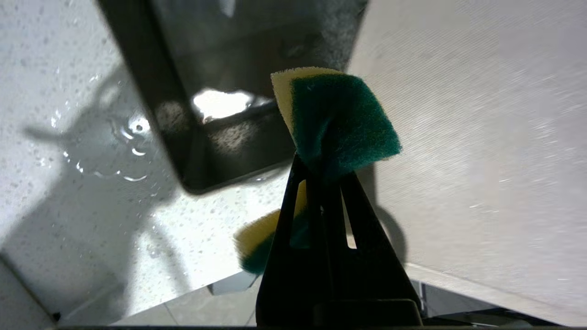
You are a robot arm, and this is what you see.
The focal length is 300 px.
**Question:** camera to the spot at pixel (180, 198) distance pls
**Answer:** 0.324 metres

